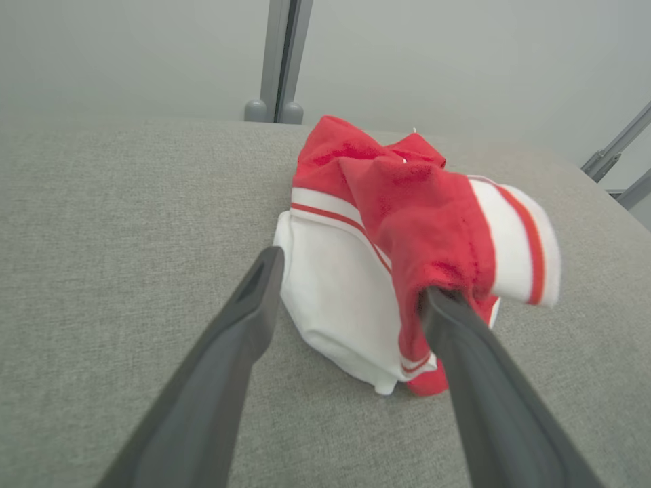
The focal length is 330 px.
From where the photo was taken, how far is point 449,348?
7.4cm

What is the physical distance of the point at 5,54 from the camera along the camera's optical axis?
0.46 meters

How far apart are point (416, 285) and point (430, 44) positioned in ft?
2.14

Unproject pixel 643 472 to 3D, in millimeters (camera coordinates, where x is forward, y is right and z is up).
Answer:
(190, 205, -149)

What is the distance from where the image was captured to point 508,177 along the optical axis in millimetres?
382

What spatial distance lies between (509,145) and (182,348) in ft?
1.61

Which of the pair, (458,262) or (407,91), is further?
(407,91)

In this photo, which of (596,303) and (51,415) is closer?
(51,415)

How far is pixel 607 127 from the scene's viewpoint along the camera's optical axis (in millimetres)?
881

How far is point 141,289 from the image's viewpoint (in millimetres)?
193

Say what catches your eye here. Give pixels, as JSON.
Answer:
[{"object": "garment", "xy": [399, 223]}]

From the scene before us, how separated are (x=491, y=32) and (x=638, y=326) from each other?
0.58m

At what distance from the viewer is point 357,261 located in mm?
188

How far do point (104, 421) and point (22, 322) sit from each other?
67mm

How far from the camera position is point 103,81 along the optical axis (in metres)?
0.52

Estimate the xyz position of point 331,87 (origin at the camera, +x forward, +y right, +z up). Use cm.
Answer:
(61.7, 1.0, 29.5)

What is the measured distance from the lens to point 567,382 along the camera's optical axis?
21.3 centimetres

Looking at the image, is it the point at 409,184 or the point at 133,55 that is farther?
the point at 133,55
